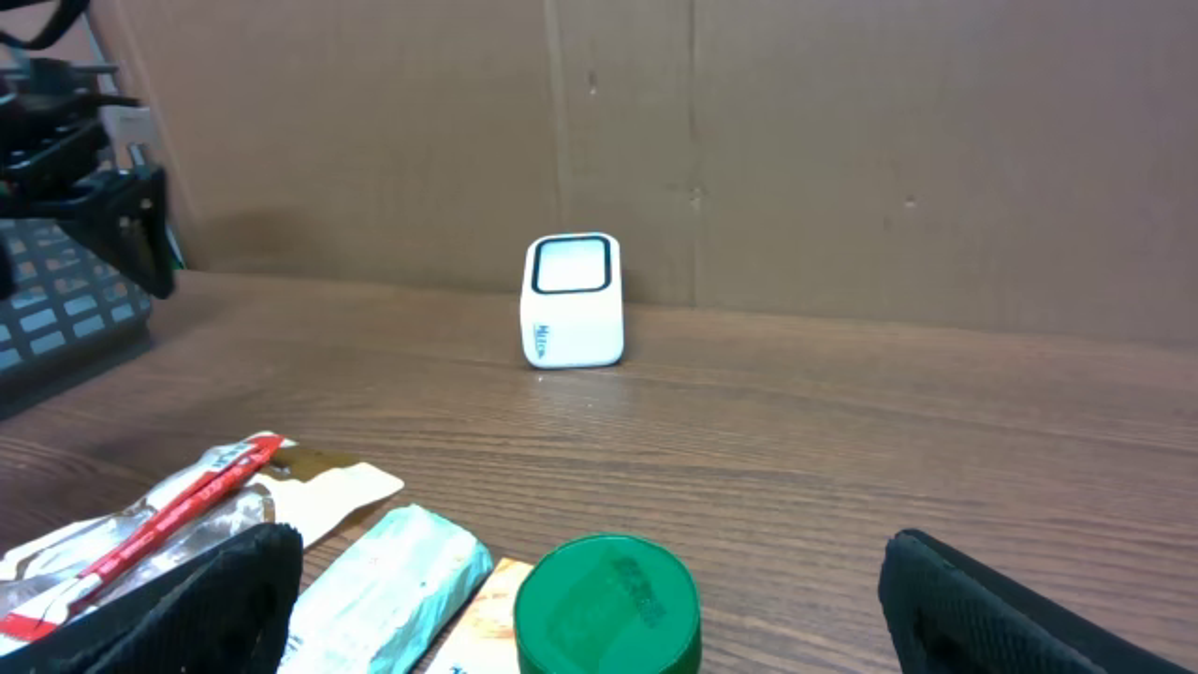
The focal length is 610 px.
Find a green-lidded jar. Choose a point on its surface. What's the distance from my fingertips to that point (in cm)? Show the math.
Where the fingertips would meet: pixel (592, 557), depth: about 9.5 cm
Green-lidded jar: pixel (609, 592), depth: about 21.6 cm
Ahead = object depth - fingertip depth = 21.6 - 9.5 = 12.1 cm
Right of the fingertips: about 0.6 cm
Down from the fingertips: about 5.7 cm
Distance = sqrt(ahead^2 + right^2 + down^2) = sqrt(12.1^2 + 0.6^2 + 5.7^2) = 13.4 cm
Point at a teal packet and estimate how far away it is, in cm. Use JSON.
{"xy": [380, 601], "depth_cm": 29.1}
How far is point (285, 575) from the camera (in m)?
0.09
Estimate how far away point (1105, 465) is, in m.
0.38
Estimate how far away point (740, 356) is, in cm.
53.9
